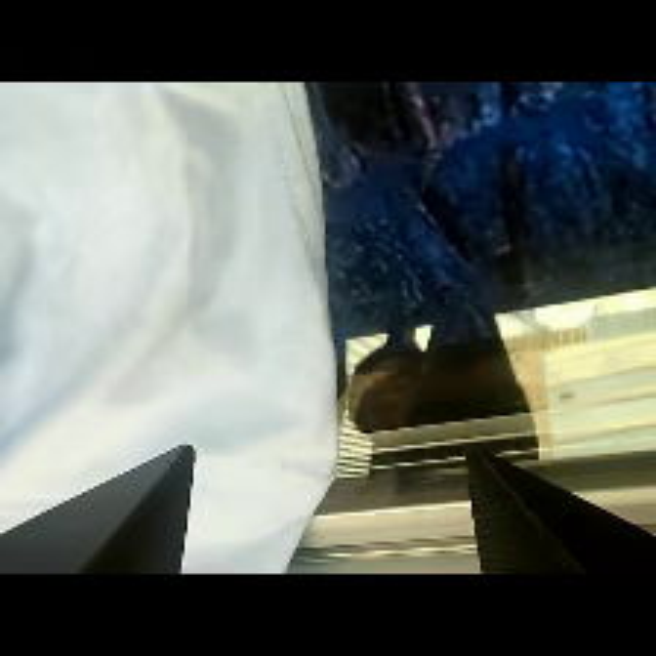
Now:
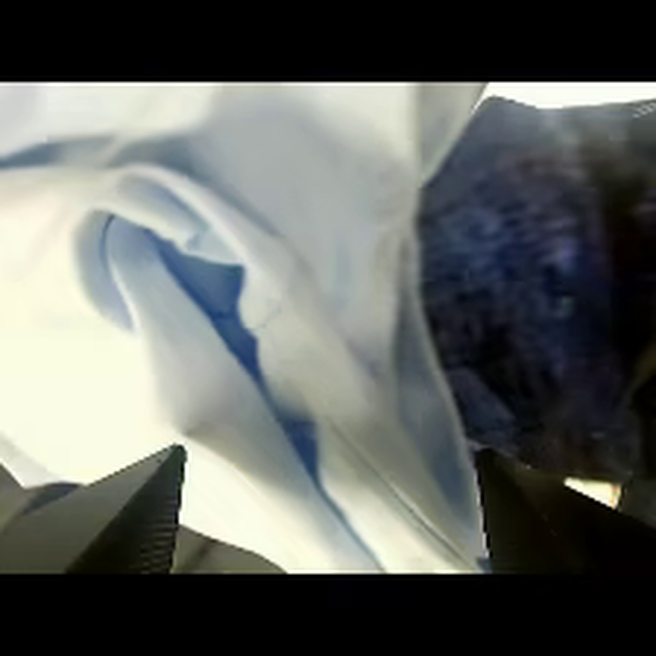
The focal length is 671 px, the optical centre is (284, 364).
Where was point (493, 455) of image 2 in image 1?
on the gripper
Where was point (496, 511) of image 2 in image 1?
on the gripper
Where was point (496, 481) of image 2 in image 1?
on the gripper
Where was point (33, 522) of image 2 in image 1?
on the gripper
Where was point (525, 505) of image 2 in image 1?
on the gripper
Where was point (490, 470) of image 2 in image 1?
on the gripper
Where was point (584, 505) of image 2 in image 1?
on the gripper
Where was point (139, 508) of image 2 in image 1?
on the gripper
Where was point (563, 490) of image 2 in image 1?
on the gripper
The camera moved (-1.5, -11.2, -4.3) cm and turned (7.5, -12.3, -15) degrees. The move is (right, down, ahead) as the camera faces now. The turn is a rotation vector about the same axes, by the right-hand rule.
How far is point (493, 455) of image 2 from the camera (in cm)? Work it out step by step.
Match in image 1: it moves with the camera, so can't triangulate
Estimated depth ≈ 16.7 cm
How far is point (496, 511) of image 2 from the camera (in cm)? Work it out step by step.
Match in image 1: it moves with the camera, so can't triangulate
Estimated depth ≈ 16.3 cm
